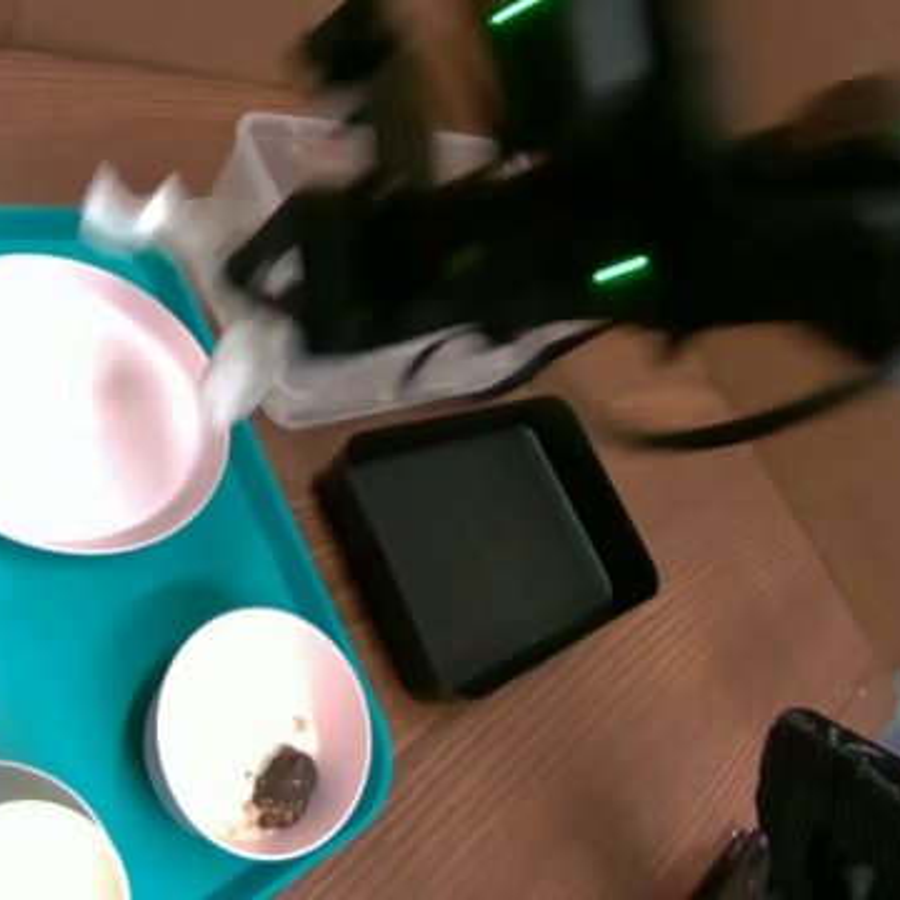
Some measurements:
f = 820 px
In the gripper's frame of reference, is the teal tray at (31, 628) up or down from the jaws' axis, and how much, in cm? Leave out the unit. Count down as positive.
18.3
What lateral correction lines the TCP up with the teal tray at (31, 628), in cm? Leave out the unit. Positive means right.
-17.0
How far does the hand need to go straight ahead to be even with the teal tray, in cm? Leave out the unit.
25.1
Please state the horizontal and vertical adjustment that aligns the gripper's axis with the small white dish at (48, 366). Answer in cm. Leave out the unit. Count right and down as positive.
[-18.7, 8.8]
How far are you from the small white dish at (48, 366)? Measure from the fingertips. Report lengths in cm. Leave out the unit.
42.2
